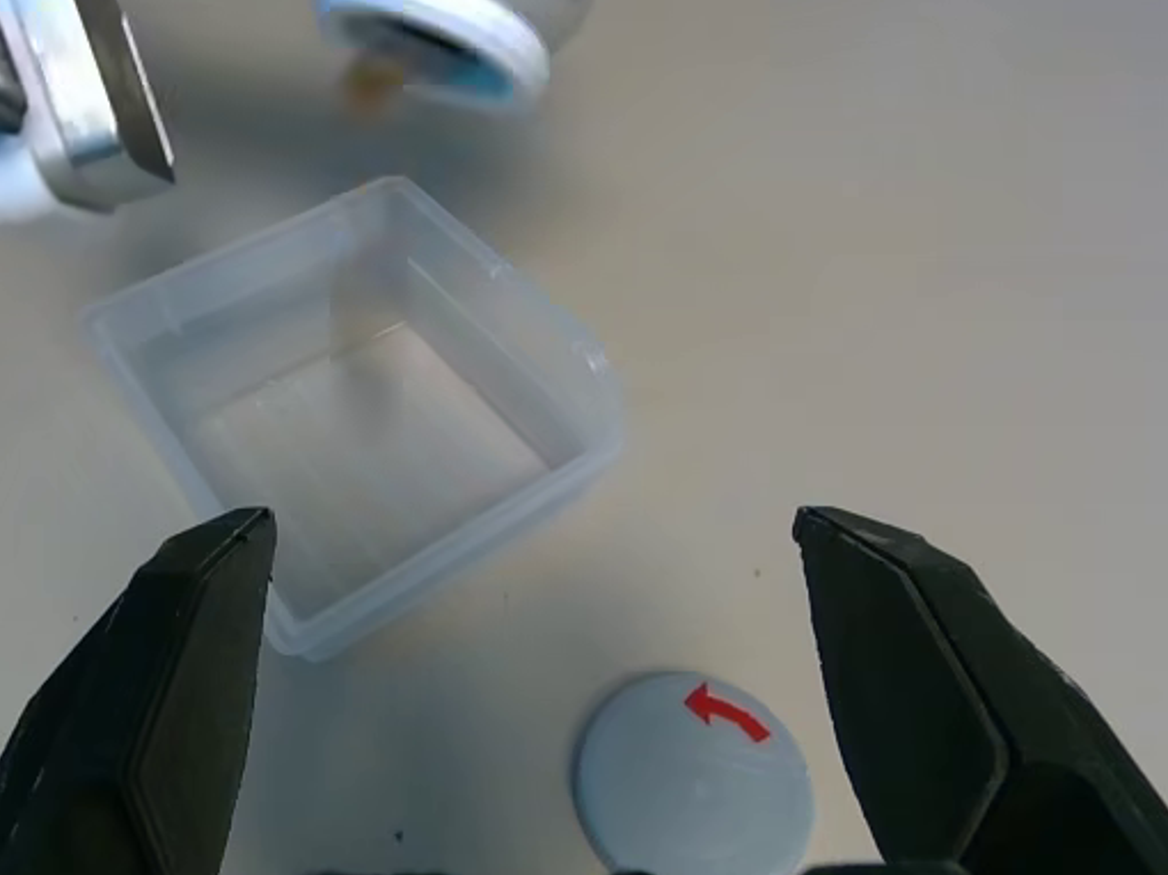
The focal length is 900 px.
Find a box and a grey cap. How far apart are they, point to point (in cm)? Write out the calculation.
Box: pixel (362, 408), depth ≈ 28.6 cm
Grey cap: pixel (690, 784), depth ≈ 20.7 cm
Offset across the image ≈ 12.6 cm
Depth offset = 28.6 - 20.7 = 7.9 cm
Total distance = sqrt(offset across the image^2 + depth offset^2) = sqrt(12.6^2 + 7.9^2) = 14.9 cm
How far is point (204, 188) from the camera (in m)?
0.361
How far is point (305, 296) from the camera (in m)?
0.280
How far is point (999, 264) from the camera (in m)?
0.320
